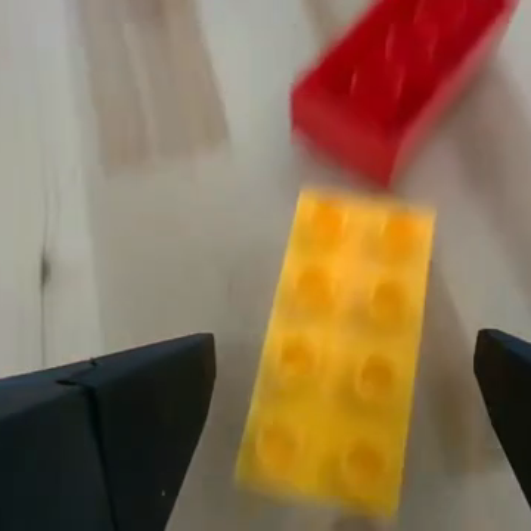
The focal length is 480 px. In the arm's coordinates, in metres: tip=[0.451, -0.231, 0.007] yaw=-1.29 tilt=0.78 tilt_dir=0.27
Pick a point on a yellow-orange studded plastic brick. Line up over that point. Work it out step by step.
Yellow-orange studded plastic brick: at (334, 388)
Going straight down, the gripper lands at: (345, 353)
Gap right in the image ≈ -0.004 m
Gap up in the image ≈ -0.010 m
Image right, in the arm's axes = (cos(yaw), sin(yaw)) = (cos(-1.29), sin(-1.29)) = (0.277, -0.961)
Image up, in the arm's axes = (-sin(yaw), cos(yaw)) = (0.961, 0.277)
Move = gap right * image right + gap up * image up = -0.004 * (0.277, -0.961) + (-0.010) * (0.961, 0.277) = (-0.011, 0.001) m
Target = tip + move = (0.451, -0.231) + (-0.011, 0.001) = (0.440, -0.230) m
Length of the move = sqrt((-0.011)^2 + 0.001^2) = 0.011 m
Lined up already (within 0.02 m)? 0.011 < 0.02, so yes
